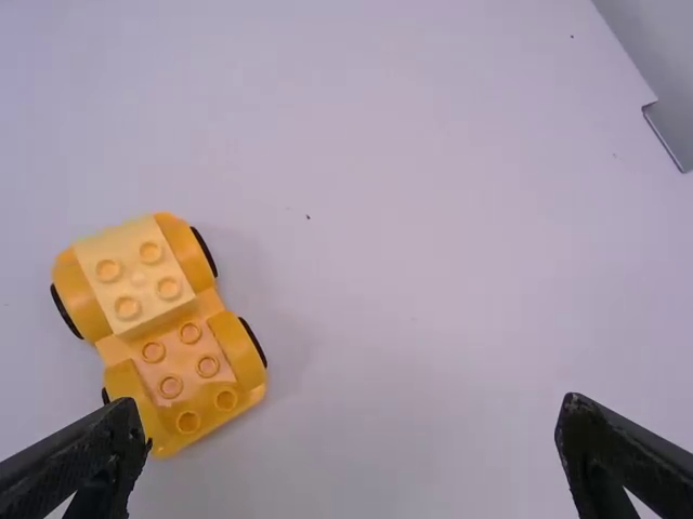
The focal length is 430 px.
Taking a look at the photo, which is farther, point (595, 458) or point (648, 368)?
point (648, 368)

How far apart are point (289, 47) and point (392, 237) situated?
137 millimetres

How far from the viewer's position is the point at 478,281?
251mm

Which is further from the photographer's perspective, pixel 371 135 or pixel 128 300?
pixel 371 135

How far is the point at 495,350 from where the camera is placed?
24.0 centimetres

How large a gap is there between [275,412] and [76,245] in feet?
0.359

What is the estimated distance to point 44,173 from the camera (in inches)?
7.89

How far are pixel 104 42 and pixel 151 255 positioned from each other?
0.146 metres

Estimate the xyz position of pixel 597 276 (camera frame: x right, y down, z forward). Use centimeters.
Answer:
(16.5, 0.8, 27.9)

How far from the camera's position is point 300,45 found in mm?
267

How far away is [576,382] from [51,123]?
31.7 centimetres

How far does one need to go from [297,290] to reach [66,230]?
111mm

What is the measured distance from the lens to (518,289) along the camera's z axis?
0.257m

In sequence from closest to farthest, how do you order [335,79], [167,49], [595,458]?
[595,458] < [167,49] < [335,79]

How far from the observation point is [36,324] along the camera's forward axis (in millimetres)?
181

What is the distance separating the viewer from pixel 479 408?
0.226 metres

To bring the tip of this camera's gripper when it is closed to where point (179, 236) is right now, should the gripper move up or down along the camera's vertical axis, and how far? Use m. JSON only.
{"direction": "up", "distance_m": 0.047}

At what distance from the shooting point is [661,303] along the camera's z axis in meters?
0.288

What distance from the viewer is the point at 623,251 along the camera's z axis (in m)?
0.293

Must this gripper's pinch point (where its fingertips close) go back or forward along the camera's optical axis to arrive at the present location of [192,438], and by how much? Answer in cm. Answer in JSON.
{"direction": "forward", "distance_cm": 7.0}

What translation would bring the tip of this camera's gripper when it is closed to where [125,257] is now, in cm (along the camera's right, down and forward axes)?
(-8.5, -3.7, 6.6)

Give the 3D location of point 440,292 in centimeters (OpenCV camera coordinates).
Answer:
(5.2, 1.6, 24.1)

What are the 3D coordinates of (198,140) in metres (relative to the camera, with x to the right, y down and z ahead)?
(-0.080, -0.067, 0.228)

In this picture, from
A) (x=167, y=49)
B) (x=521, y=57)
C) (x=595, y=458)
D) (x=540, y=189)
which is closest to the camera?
(x=595, y=458)

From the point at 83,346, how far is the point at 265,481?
0.099 meters

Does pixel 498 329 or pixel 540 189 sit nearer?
pixel 498 329

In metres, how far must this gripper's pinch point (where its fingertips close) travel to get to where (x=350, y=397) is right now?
0.118
